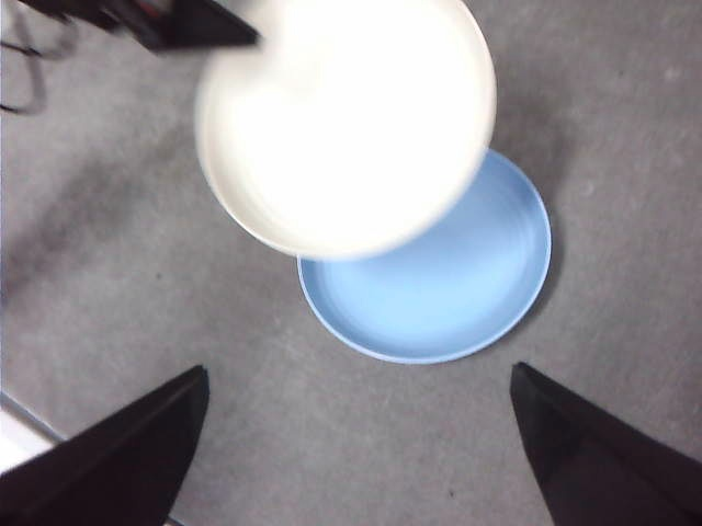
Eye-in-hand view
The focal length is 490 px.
### What is the projected distance from the fingertips to the glossy mid-blue round plate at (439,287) along the approach direction?
26 centimeters

### For alignment with the glossy mid-blue round plate, is a rightward move of the end effector required? Answer yes or no.
Yes

